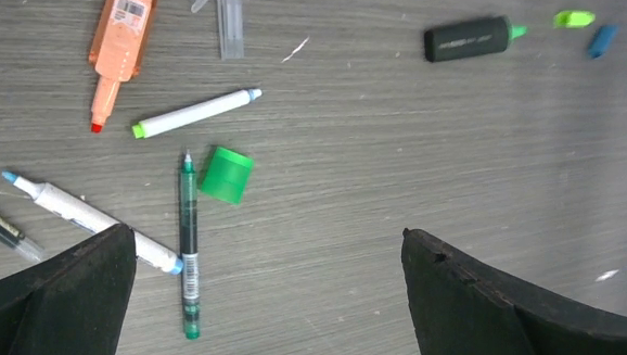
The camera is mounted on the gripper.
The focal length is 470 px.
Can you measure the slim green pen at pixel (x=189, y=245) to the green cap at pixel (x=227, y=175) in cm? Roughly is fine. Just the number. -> 5
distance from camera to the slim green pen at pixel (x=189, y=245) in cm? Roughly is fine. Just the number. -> 29
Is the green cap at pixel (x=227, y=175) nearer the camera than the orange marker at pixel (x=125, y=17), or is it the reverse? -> orange marker
